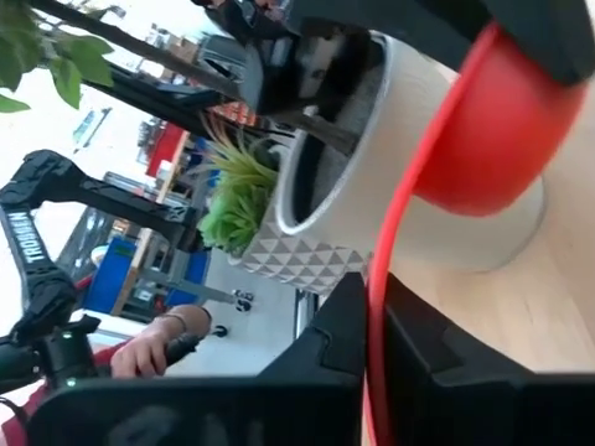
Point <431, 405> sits 59 mm from the camera.
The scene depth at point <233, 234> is 383 mm.
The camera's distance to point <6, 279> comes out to 3484 mm.
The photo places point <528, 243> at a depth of 243 mm.
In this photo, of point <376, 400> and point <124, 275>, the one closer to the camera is point <376, 400>.
